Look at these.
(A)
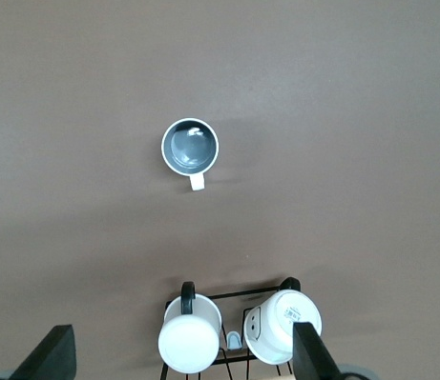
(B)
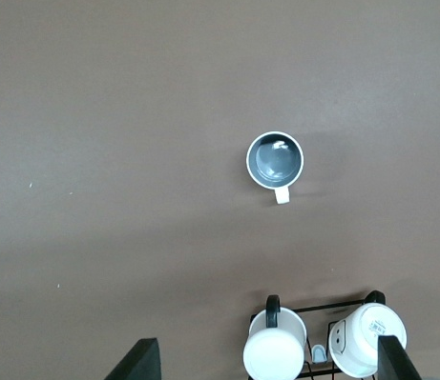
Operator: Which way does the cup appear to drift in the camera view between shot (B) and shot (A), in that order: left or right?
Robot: Left
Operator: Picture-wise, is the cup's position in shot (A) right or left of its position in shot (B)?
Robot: Left
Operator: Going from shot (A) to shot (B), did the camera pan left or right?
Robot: Left
